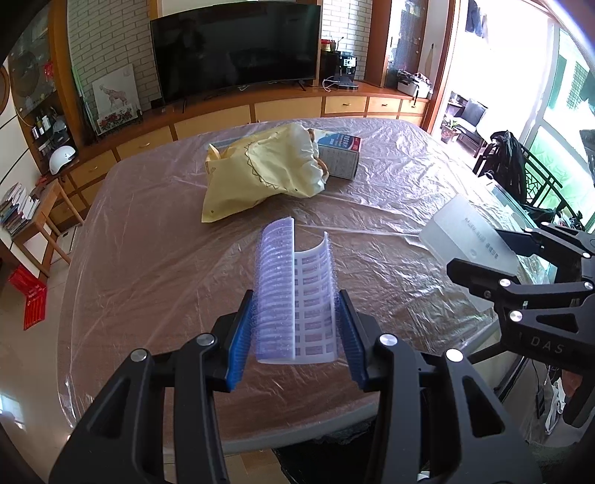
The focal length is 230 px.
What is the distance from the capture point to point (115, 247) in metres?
0.21

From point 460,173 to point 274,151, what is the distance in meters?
0.34

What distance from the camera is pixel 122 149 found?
112.5cm

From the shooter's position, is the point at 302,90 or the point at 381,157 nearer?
the point at 381,157

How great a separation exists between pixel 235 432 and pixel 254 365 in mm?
55

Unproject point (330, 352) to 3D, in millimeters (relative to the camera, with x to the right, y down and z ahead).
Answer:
(15, 47, 91)

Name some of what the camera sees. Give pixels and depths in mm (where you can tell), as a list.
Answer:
- lid (468, 234): 131 mm
- TV cabinet (238, 111): 1348 mm
- black chair (513, 167)

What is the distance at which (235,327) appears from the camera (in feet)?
0.27

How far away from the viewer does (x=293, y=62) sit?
1.34 m

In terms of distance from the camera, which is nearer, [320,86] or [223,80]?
[223,80]

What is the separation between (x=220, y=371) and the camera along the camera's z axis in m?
0.06

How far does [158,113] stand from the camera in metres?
1.27

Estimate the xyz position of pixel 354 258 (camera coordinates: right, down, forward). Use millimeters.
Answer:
(55, 13, 208)

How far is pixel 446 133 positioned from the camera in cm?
215.1

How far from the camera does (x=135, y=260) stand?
0.646ft

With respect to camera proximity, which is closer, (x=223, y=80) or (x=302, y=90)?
(x=223, y=80)

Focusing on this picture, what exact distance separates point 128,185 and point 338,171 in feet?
1.03

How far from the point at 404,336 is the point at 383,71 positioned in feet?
8.18
